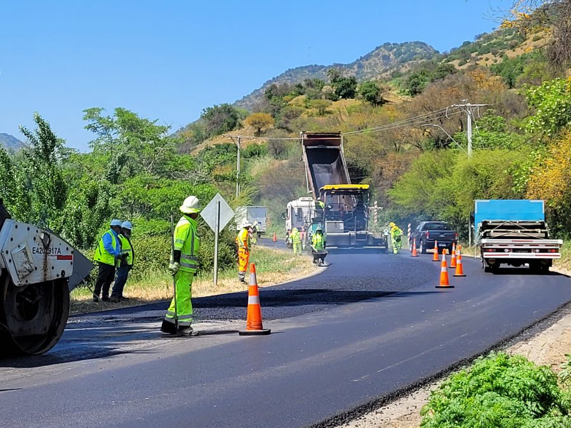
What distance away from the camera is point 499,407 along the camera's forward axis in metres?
6.18

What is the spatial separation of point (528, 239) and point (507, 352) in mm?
17292

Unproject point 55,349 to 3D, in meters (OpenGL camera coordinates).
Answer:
(-2.74, -1.62, -11.14)

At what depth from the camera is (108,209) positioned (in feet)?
80.2

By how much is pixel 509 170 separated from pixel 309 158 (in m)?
9.81

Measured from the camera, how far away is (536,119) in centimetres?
3705

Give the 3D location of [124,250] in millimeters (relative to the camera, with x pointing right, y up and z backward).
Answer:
(-3368, -768, -19479)

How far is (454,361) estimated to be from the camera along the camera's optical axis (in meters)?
10.1

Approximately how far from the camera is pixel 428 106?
7360 centimetres

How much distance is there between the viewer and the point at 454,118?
68.7 m

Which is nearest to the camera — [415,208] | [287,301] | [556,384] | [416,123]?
[556,384]

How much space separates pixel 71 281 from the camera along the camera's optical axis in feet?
39.6

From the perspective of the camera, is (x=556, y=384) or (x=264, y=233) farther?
(x=264, y=233)

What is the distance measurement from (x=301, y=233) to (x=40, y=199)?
25568 millimetres

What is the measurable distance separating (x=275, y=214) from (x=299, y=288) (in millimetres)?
57239

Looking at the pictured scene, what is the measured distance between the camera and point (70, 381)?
867cm

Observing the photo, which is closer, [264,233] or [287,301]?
[287,301]

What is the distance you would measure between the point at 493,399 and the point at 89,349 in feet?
20.1

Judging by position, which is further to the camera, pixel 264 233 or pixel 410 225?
pixel 264 233

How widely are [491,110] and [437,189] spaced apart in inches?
595

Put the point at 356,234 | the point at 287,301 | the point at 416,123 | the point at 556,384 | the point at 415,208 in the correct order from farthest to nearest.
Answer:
the point at 416,123
the point at 415,208
the point at 356,234
the point at 287,301
the point at 556,384

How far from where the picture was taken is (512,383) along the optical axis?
259 inches

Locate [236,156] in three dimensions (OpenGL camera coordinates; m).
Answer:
(-4.12, 4.78, -78.16)
